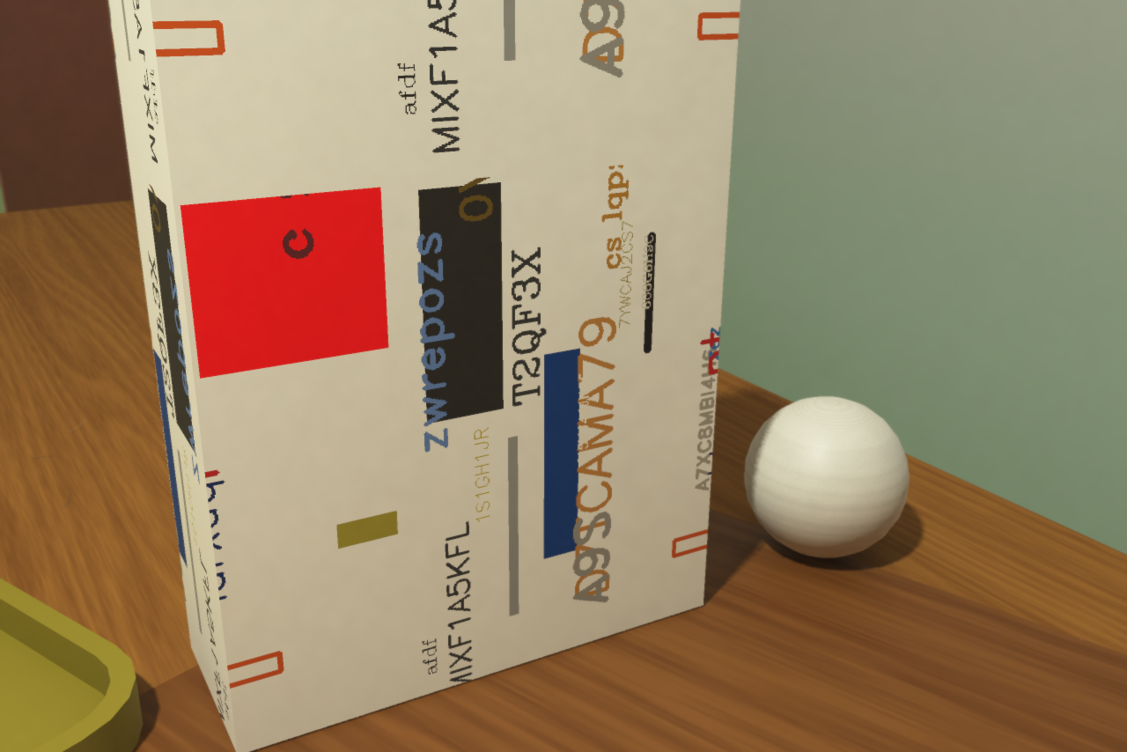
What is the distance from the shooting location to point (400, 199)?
267 mm

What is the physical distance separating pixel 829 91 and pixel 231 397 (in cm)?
63.0

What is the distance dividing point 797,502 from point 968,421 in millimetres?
420

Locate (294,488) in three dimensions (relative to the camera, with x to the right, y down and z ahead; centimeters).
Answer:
(-6.7, 2.8, 27.7)

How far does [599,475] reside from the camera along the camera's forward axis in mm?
324

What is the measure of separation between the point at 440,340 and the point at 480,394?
20 millimetres

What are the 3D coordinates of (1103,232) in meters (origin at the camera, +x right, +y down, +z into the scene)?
(0.310, -0.083, 0.635)

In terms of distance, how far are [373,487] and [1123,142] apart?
51.3 cm

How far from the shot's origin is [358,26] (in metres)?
0.25

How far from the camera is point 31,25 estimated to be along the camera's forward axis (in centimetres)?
272.1

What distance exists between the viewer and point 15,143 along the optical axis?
278.0 cm

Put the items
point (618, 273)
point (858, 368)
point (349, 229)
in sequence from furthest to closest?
1. point (858, 368)
2. point (618, 273)
3. point (349, 229)

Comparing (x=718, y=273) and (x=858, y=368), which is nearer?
(x=718, y=273)

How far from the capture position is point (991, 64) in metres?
0.68

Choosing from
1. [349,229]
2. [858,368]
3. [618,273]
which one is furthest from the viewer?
[858,368]

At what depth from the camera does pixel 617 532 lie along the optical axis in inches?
13.18

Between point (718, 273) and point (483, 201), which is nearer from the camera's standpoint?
point (483, 201)

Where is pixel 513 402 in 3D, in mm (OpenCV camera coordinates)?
(-14, 7, 301)

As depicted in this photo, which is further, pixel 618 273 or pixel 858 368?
pixel 858 368

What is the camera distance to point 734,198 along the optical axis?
0.90 metres

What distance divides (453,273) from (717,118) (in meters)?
0.09

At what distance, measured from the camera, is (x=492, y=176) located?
0.909 ft

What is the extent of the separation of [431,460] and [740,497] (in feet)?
0.60
